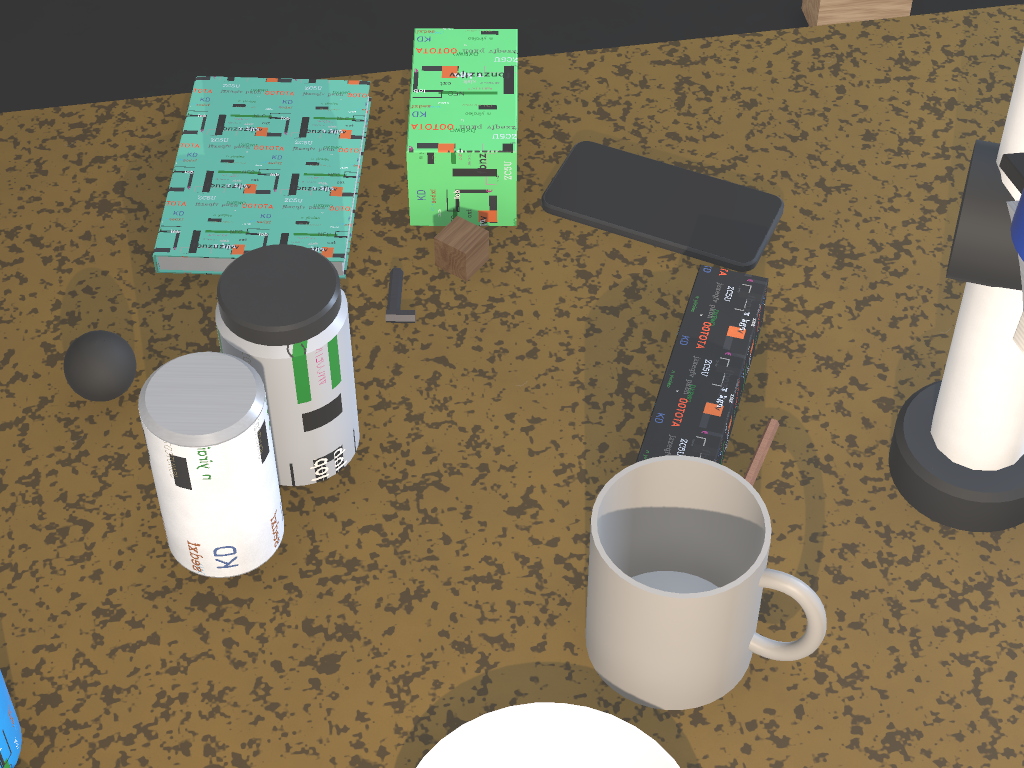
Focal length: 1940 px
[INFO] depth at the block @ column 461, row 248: 1222 millimetres.
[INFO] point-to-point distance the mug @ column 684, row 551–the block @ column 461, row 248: 268 millimetres.
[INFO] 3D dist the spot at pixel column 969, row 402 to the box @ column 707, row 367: 157 millimetres.
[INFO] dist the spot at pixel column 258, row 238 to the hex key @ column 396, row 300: 102 millimetres.
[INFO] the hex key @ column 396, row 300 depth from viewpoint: 1216 millimetres.
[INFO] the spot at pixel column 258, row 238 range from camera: 1241 millimetres.
